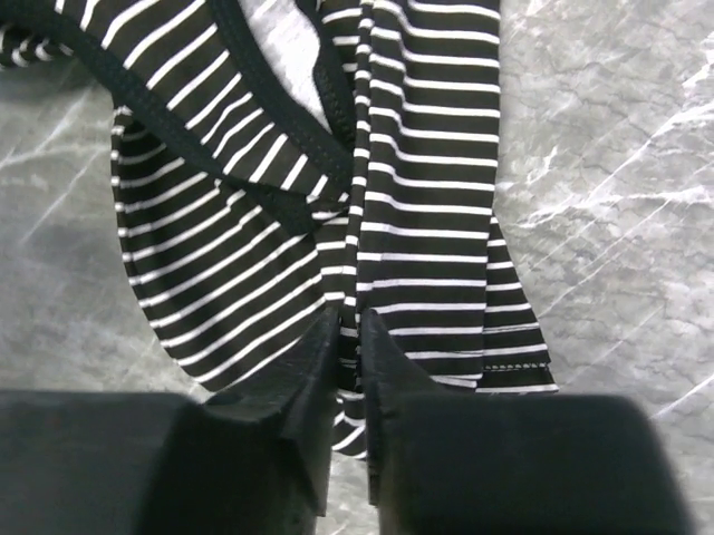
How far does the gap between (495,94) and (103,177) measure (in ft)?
0.57

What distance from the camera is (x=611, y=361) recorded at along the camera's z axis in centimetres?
20.1

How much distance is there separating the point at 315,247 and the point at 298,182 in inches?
1.59

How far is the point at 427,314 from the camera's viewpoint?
0.565 feet

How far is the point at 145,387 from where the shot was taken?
20.8cm

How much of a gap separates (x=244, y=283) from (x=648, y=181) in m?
0.18

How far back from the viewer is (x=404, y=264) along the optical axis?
168 mm

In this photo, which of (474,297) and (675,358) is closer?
(474,297)

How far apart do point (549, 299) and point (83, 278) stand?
0.21 metres

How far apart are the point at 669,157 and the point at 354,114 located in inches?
5.53

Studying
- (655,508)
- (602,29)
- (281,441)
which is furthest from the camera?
(602,29)

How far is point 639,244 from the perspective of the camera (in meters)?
0.19

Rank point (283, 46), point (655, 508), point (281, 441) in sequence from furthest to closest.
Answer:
1. point (283, 46)
2. point (281, 441)
3. point (655, 508)

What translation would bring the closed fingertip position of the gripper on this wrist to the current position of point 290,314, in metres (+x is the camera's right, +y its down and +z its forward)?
(-0.028, 0.004, 0.046)

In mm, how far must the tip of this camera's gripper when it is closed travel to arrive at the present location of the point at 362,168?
52

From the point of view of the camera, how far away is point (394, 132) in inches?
6.20

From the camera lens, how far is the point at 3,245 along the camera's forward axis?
201mm

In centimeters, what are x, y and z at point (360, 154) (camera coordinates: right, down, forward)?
(-0.2, -3.8, 15.1)

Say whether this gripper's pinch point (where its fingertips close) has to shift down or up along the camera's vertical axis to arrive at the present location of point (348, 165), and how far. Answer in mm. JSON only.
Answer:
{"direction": "up", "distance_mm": 53}

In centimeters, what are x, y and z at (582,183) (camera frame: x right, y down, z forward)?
(9.5, -3.6, 19.1)

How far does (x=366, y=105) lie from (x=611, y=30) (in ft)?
0.38

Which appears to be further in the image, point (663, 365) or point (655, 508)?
point (663, 365)

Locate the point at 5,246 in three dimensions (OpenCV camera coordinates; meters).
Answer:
(-0.167, -0.009, 0.201)

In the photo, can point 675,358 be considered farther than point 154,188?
Yes

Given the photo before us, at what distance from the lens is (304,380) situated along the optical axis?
0.09 metres

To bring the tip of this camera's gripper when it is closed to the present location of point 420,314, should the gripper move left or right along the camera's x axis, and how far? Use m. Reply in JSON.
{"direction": "right", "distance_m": 0.026}

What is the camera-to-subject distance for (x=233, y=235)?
18.8 cm
